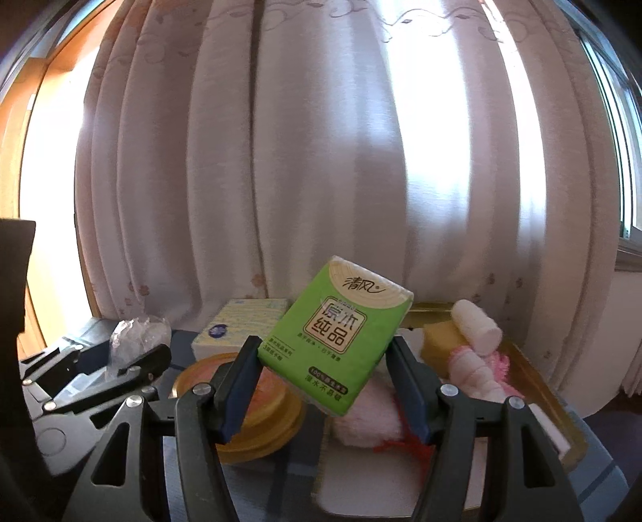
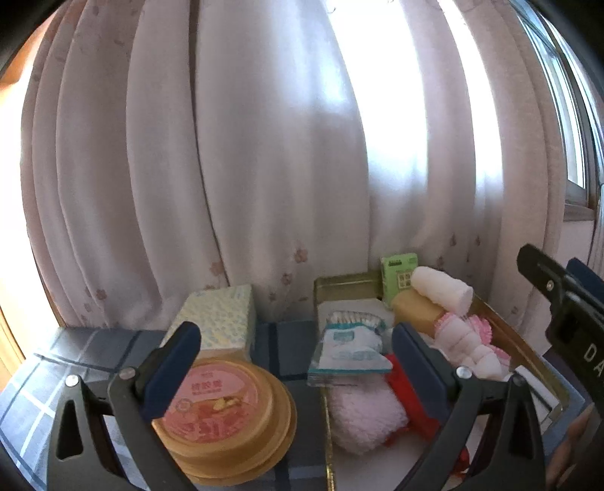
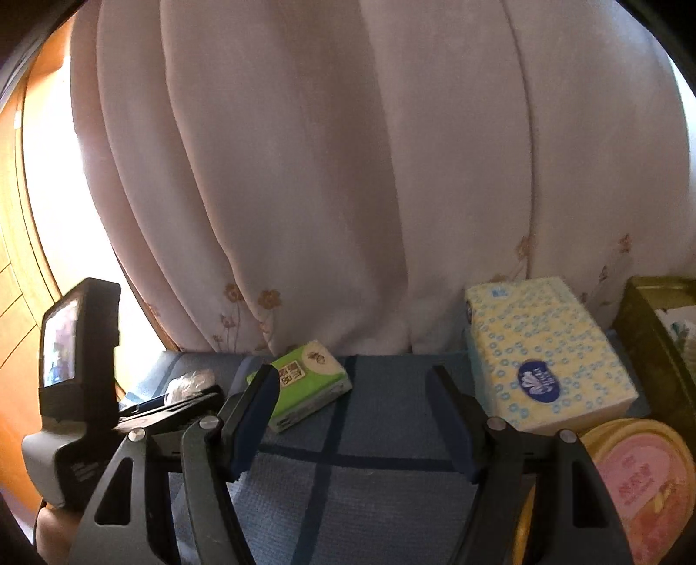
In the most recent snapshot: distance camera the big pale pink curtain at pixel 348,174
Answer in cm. 14.9 centimeters.
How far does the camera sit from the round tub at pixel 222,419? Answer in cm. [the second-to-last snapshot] 11.8 centimeters.
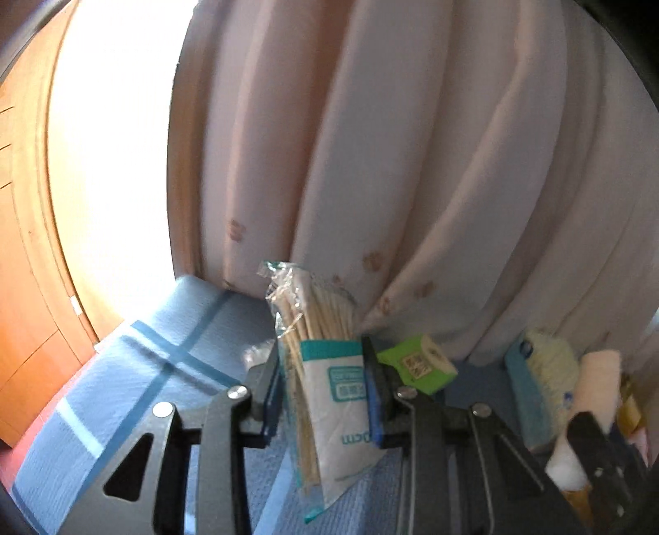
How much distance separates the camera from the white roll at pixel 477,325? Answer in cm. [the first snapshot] 21.8 centimeters.
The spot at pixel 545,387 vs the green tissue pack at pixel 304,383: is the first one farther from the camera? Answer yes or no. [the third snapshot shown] No.
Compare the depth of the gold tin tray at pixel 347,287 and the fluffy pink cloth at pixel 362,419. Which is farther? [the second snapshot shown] The gold tin tray.
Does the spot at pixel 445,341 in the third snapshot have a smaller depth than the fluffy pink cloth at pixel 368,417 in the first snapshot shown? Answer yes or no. No.
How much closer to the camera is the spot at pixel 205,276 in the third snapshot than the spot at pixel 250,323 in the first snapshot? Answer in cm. 7.1 centimeters.
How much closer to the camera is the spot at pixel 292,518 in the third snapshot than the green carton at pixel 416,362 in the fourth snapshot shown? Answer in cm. 8.0 centimeters.
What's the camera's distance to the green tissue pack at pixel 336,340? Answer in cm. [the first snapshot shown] 10.0 centimeters.
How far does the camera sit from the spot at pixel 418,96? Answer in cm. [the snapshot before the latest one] 11.0 centimeters.
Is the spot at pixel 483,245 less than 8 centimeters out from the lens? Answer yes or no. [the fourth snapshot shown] No.
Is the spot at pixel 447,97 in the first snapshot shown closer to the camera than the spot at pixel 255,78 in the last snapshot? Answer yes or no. No.
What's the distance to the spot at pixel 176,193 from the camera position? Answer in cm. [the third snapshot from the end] 24.1 centimeters.
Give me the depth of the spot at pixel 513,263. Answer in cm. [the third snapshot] 17.7 centimeters.
